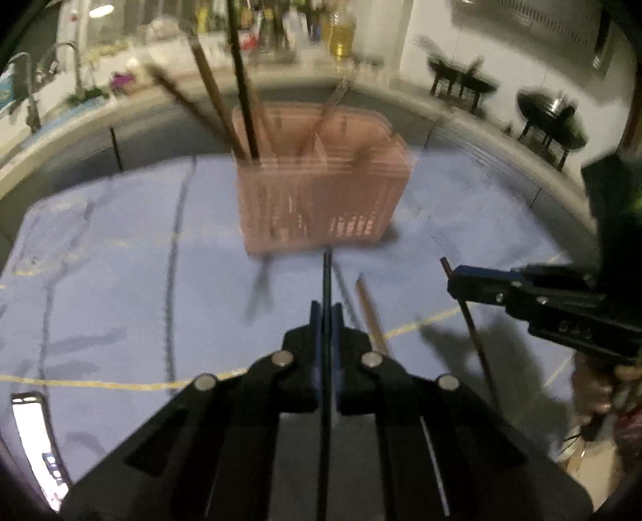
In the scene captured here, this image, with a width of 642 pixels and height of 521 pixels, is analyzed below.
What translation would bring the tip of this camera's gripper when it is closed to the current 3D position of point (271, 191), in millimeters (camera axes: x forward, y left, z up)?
(57, 41, 84)

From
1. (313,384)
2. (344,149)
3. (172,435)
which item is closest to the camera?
(172,435)

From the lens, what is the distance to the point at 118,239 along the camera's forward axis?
0.701 feet

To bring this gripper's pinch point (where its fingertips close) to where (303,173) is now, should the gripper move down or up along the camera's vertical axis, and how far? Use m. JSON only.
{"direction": "up", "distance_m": 0.096}

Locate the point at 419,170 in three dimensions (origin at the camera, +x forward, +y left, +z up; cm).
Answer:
(45.4, -19.1, 16.9)

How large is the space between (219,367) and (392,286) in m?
0.183

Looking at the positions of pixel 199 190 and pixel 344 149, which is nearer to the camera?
pixel 344 149

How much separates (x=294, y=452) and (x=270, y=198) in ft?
0.645

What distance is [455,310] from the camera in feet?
0.793

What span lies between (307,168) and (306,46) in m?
0.972

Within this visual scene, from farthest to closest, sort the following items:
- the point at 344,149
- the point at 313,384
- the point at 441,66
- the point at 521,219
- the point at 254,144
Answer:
1. the point at 441,66
2. the point at 521,219
3. the point at 344,149
4. the point at 254,144
5. the point at 313,384

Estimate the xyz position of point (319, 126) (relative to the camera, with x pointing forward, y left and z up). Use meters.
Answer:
(0.240, 0.006, 0.137)

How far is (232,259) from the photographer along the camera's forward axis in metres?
0.234

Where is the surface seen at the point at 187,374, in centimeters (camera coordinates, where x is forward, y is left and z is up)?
(15.4, 10.7, -9.4)

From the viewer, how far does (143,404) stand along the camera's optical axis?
0.125 metres

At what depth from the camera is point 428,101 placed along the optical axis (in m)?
0.591

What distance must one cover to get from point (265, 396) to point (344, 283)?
0.606 feet

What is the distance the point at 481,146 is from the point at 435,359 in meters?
0.635

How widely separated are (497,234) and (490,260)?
0.285ft

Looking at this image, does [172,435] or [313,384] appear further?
[313,384]

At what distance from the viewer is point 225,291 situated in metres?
0.210

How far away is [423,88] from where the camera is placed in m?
0.759

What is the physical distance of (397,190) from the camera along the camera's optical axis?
229 millimetres

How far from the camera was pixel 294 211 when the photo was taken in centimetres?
21.1

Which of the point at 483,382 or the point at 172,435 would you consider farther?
the point at 483,382

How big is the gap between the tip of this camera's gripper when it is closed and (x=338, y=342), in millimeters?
44

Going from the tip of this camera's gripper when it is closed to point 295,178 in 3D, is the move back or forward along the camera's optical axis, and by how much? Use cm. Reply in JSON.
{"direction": "forward", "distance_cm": 5.3}
